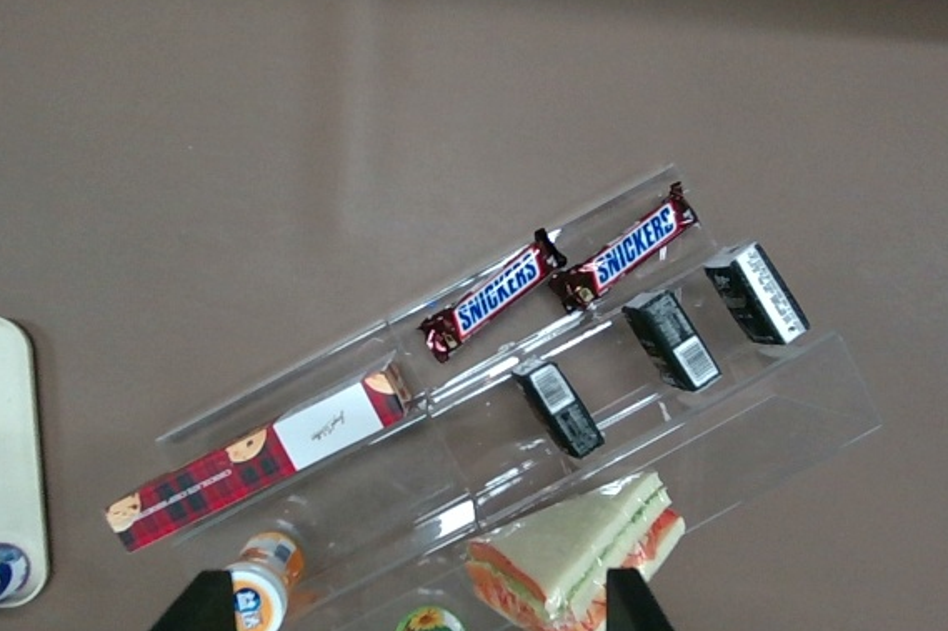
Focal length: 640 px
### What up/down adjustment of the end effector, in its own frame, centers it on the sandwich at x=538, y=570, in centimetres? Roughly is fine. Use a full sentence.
The up/down move of the end effector in its own frame that lines it up with the sandwich at x=538, y=570 is 10 cm down.

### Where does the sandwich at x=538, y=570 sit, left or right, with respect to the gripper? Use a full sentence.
To center on the sandwich at x=538, y=570, the arm must translate right.

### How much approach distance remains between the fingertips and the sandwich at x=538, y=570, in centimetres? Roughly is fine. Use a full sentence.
The forward offset of the sandwich at x=538, y=570 from the gripper's fingertips along the gripper's axis is 21 cm.

